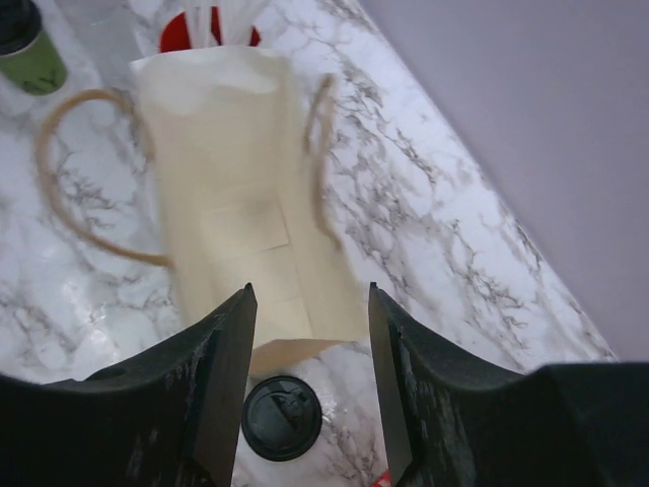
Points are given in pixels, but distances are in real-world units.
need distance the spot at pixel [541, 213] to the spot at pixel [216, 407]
56.7 cm

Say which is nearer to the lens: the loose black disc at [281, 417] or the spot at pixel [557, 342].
the loose black disc at [281, 417]

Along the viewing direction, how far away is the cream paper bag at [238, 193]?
48.2 cm

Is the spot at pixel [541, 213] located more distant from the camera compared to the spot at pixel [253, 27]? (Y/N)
Y

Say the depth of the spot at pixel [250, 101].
33.1 cm

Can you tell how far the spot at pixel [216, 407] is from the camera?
9.5 cm

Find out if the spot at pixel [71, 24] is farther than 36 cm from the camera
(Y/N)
Y

